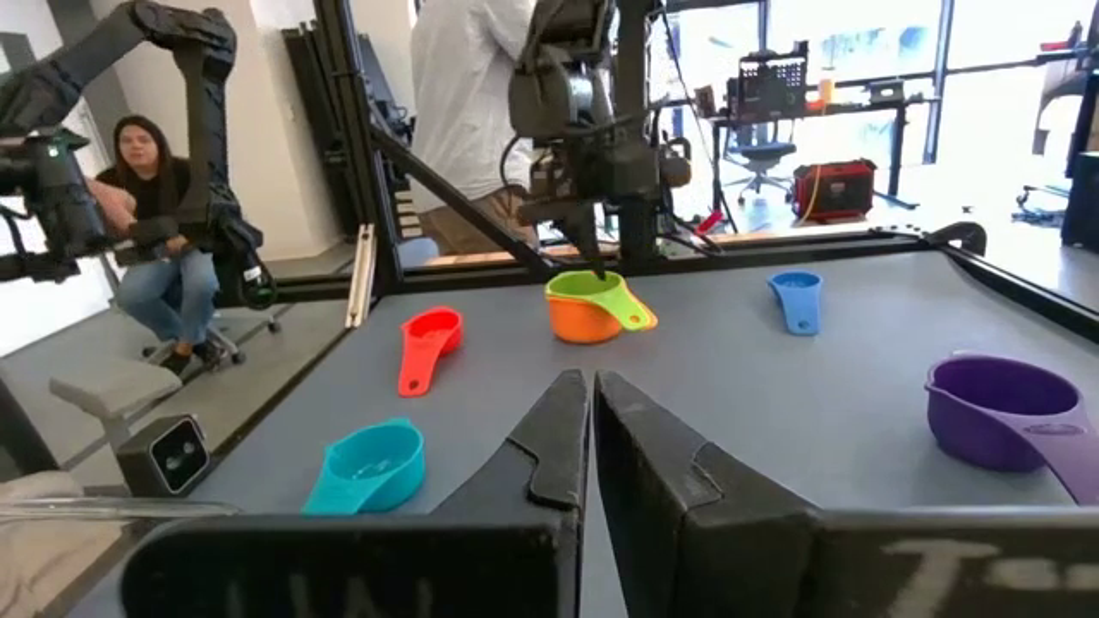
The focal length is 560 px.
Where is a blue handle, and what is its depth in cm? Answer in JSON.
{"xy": [799, 308], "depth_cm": 59.4}
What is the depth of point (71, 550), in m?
0.339
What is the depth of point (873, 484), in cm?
35.5
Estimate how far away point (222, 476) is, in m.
0.421
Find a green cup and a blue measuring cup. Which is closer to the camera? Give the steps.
Green cup: at (577, 284), depth ≈ 62.9 cm
Blue measuring cup: at (371, 447), depth ≈ 40.9 cm
Comparison: 40.9 < 62.9
Closer: blue measuring cup
